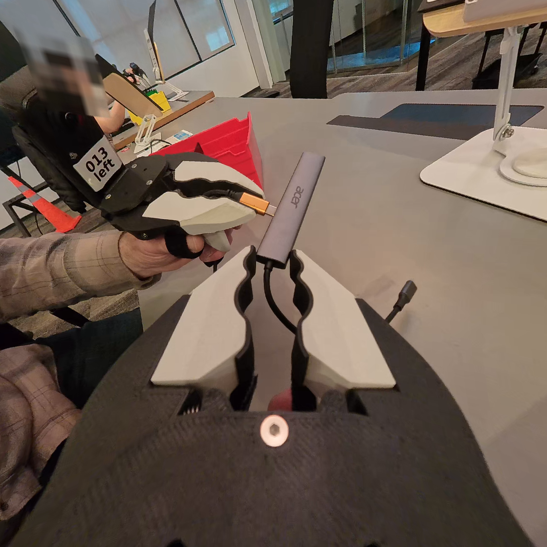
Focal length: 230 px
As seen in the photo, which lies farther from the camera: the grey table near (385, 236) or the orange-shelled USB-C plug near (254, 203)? The grey table, it's more distant.
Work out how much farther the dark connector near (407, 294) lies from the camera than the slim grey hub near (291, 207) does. Roughly 4.5 cm farther from the camera.
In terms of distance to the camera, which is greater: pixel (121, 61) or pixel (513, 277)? Pixel (121, 61) is farther.
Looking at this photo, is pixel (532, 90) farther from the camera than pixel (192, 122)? no
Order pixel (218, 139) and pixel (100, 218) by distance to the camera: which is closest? Pixel (218, 139) is closest.
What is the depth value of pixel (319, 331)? Looks like 7.9 cm.
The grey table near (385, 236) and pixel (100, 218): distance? I'd say 350.5 cm.
